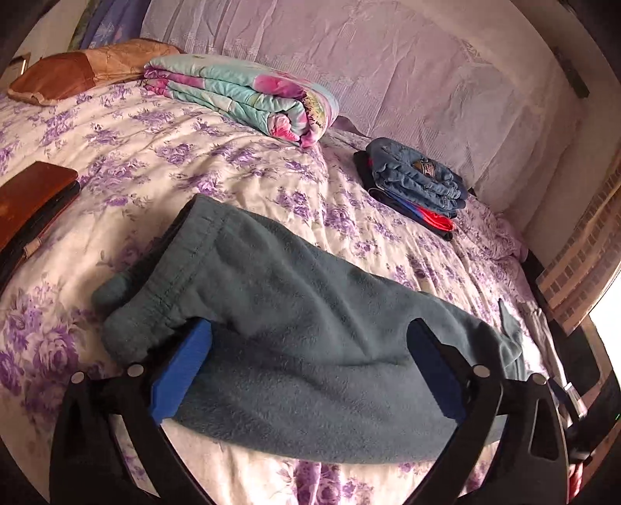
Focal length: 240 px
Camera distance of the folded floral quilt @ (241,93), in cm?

35.7 cm

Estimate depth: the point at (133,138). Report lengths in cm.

19.3 cm

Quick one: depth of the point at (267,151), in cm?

31.2 cm

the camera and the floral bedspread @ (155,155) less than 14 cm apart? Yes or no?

no

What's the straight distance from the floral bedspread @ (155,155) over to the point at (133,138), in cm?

4.6 cm

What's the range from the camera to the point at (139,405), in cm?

4.7 cm

